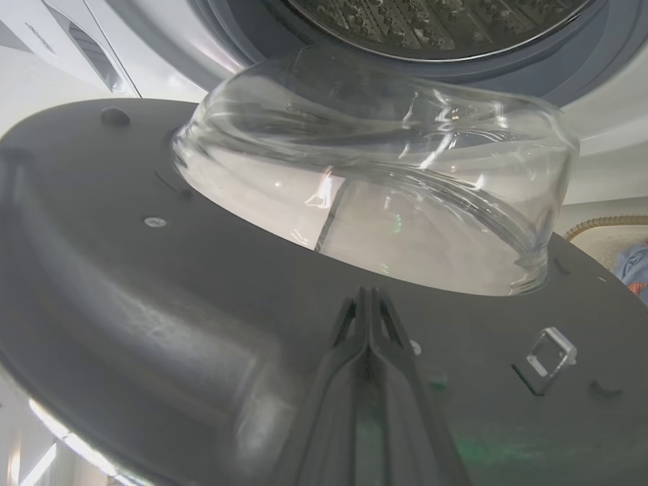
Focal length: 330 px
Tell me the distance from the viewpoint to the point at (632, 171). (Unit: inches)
13.3
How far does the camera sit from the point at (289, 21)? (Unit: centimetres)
30.0
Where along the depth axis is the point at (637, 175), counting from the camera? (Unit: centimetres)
34.2
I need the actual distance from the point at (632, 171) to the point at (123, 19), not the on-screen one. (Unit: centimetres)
49.8
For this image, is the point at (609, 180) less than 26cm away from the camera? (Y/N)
N
